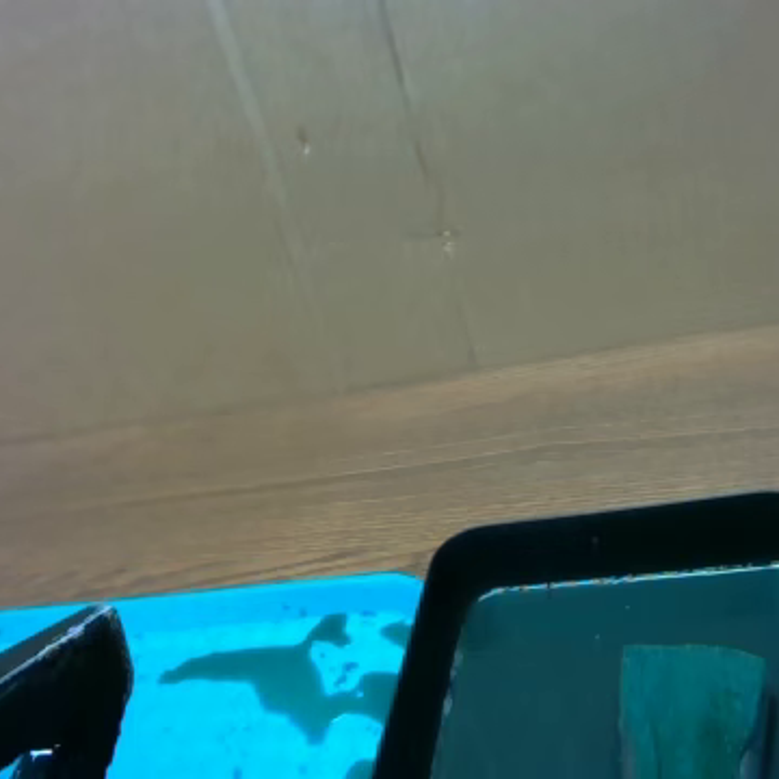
To line the gripper up with the light blue plate at pixel (267, 661), it needs to move 4.1 inches to the left.
Looking down the gripper's axis, the fingertips are behind the light blue plate at pixel (267, 661) by 8.1 inches.
The up/down move of the end effector in its own frame that lines it up with the light blue plate at pixel (267, 661) is 8.5 inches down.
